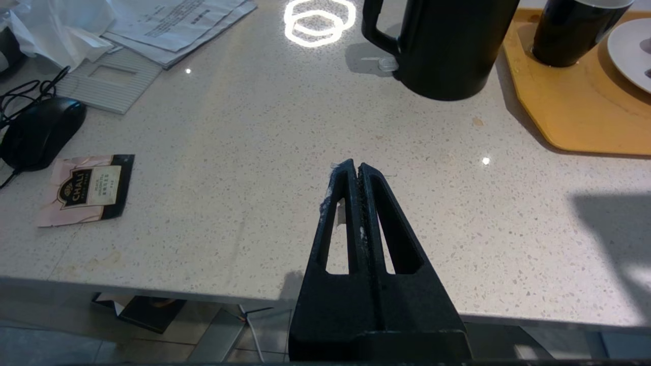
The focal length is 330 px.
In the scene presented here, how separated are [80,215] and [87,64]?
0.26 m

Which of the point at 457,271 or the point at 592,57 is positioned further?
the point at 592,57

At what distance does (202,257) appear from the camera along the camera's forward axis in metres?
0.34

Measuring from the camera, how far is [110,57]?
0.49 meters

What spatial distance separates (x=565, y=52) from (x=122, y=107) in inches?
23.87

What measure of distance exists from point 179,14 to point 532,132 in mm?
567

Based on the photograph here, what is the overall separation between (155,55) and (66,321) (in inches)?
41.90

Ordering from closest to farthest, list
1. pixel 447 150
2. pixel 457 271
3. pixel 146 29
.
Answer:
pixel 457 271, pixel 447 150, pixel 146 29

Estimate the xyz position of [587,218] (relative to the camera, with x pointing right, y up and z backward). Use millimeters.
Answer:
(281, -33, -353)

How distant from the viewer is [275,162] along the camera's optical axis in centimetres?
39.4

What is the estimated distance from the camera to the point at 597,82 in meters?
0.46

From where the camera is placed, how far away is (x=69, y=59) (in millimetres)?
465

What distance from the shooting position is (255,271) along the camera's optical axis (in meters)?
0.33

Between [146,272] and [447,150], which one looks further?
[447,150]

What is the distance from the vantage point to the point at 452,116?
43.4 centimetres

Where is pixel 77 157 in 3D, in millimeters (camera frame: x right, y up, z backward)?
(-297, 37, -392)

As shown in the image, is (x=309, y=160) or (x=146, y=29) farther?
(x=146, y=29)

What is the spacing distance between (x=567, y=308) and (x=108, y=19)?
725 mm

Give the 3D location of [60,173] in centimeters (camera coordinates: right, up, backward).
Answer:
(-31.2, 1.8, -38.5)

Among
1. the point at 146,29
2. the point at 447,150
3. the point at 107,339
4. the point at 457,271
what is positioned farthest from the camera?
the point at 107,339

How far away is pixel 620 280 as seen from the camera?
320mm

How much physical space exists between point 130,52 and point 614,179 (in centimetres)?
66.8

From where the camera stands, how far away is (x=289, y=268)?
32.9 centimetres
